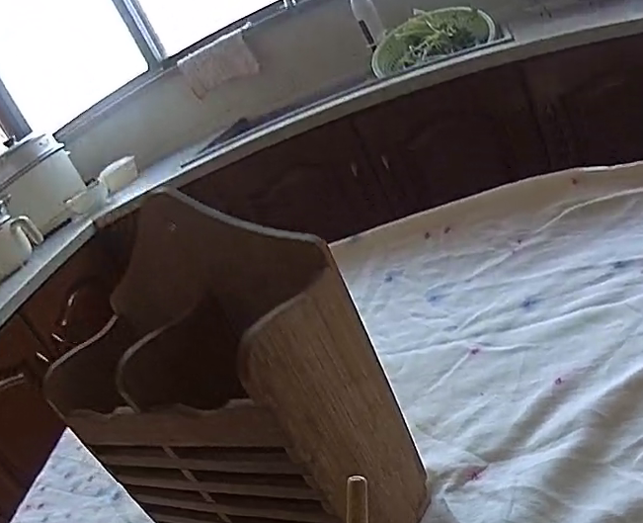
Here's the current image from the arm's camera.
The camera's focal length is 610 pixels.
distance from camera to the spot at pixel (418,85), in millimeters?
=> Approximately 1190 millimeters.
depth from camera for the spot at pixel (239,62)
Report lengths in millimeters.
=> Somewhere near 1791 millimeters.
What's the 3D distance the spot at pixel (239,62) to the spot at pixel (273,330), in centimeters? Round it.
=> The distance is about 172 centimeters.
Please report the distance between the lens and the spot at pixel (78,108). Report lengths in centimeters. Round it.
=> About 221 centimeters.
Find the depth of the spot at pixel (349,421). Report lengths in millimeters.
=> The depth is 236 millimeters.
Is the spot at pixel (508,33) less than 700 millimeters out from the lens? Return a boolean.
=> False
